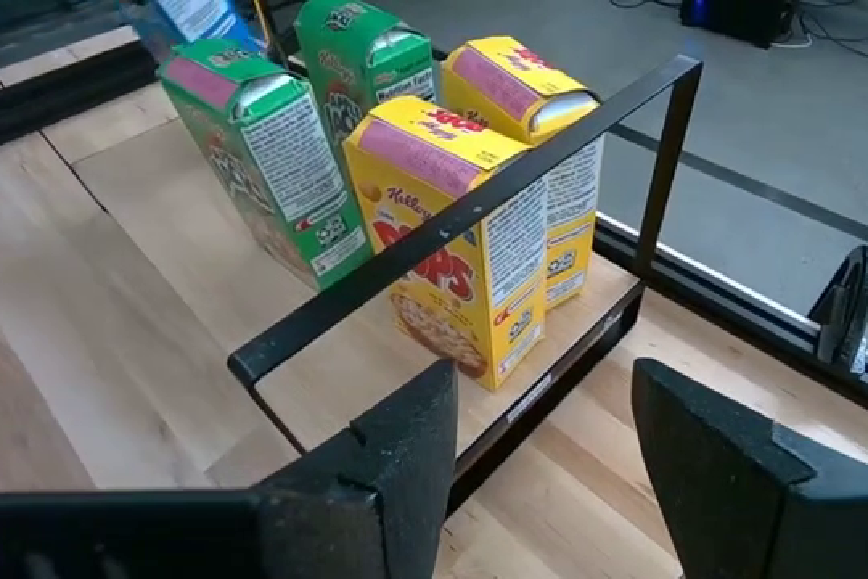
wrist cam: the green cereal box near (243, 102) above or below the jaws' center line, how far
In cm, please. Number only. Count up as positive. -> 5.3
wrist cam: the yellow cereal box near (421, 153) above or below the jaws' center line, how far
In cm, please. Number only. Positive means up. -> 3.6
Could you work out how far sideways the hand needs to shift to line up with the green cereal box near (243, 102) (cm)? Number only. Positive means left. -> 12.2
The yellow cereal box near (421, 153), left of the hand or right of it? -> left
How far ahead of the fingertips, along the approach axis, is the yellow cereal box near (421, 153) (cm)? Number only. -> 9.7
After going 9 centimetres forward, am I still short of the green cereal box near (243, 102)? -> yes
